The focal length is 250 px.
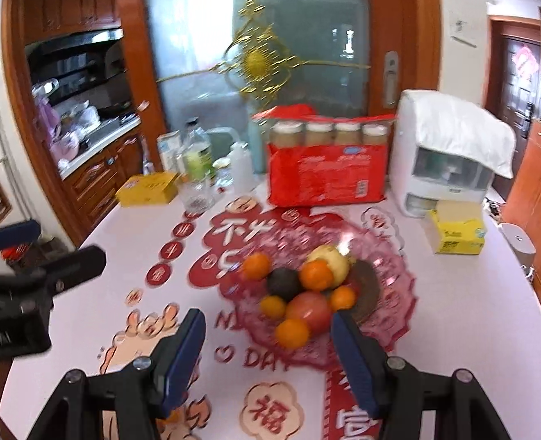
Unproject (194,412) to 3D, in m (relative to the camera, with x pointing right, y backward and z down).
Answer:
(-0.103, -0.250, 0.254)

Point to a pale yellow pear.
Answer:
(335, 260)

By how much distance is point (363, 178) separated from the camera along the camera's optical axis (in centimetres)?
55.5

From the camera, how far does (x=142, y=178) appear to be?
693 millimetres

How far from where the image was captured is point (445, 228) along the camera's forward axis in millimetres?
435

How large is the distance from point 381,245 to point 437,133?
0.260 m

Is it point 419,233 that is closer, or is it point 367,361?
point 367,361

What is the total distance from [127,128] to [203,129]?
50.12 inches

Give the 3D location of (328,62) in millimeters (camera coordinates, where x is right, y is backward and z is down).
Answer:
(151, -551, -417)

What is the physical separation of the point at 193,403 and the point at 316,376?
0.176 meters

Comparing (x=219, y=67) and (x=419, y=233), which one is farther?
(x=219, y=67)

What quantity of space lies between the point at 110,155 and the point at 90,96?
2.790 feet

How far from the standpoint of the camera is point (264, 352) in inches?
12.77

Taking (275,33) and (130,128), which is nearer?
(275,33)

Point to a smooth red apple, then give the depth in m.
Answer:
(308, 311), 0.310 m

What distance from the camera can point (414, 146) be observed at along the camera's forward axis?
44.2 cm

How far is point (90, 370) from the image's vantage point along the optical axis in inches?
11.12

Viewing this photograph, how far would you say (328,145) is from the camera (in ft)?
1.665

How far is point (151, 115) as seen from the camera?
0.674 m
